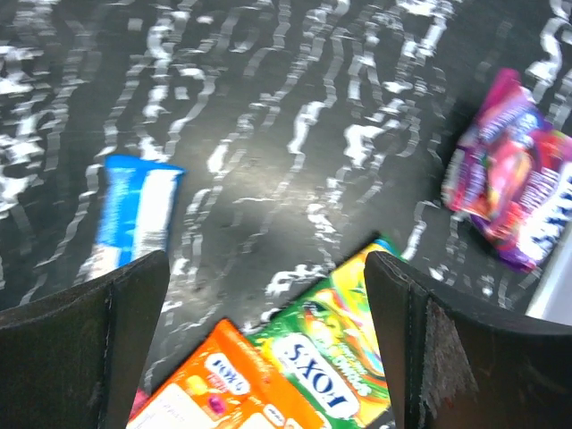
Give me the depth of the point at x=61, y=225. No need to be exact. 30 cm
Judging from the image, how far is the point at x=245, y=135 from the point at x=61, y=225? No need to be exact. 18 cm
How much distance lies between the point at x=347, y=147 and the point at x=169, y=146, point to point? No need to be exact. 16 cm
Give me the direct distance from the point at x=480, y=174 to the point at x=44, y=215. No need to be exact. 37 cm
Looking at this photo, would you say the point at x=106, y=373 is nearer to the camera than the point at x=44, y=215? yes
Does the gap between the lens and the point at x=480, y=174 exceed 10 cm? yes
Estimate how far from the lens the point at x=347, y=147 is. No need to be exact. 32 cm
